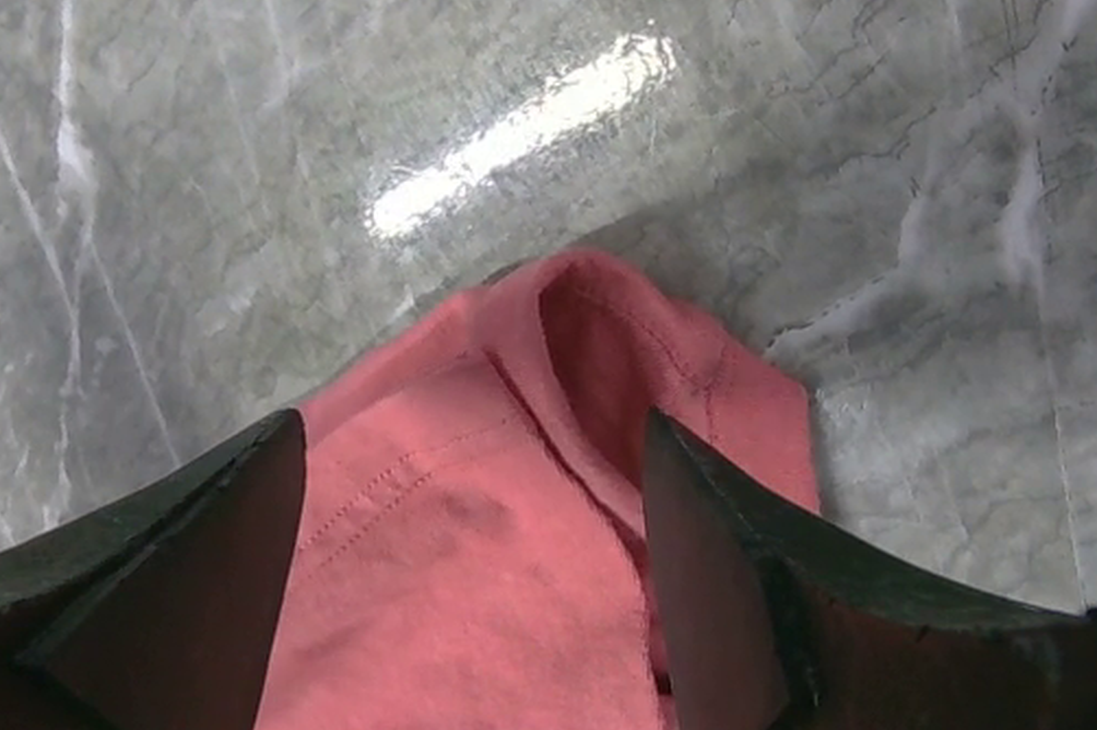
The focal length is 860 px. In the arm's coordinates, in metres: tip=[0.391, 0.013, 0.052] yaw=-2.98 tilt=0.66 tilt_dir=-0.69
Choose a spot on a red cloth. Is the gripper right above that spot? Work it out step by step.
Red cloth: at (466, 702)
Spot straight below the gripper: (513, 393)
Offset right in the image ≈ -0.013 m
Offset up in the image ≈ -0.085 m
Image right, in the arm's axes = (cos(yaw), sin(yaw)) = (cos(-2.98), sin(-2.98)) = (-0.987, -0.161)
Image up, in the arm's axes = (-sin(yaw), cos(yaw)) = (0.161, -0.987)
Move = offset right * image right + offset up * image up = -0.013 * (-0.987, -0.161) + (-0.085) * (0.161, -0.987) = (-0.001, 0.086) m
Target = tip + move = (0.391, 0.013) + (-0.001, 0.086) = (0.390, 0.099) m
Distance to move = sqrt((-0.001)^2 + 0.086^2) = 0.086 m
Lined up (within 0.02 m)? 0.086 >= 0.02, so no
